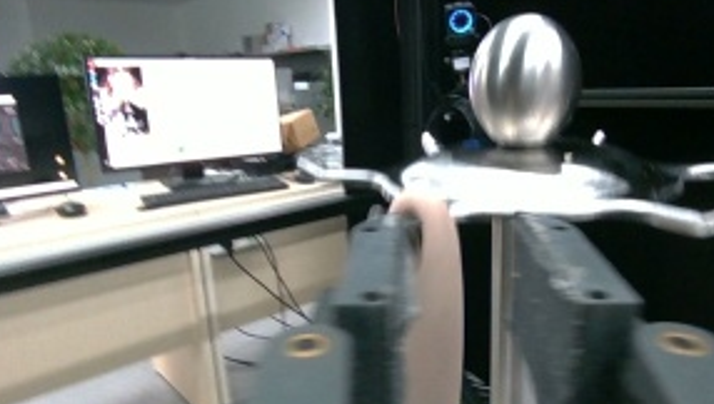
### At what distance from the camera does pixel [667, 61] appear (m)?
about 1.01 meters

### At what distance from the camera does pixel [415, 130] appear (m)?
about 1.39 meters

### At what distance from the camera does pixel [400, 118] appear (m)?
about 1.42 meters

### At what distance from the camera does pixel [537, 352] appear (m)?
about 0.09 meters

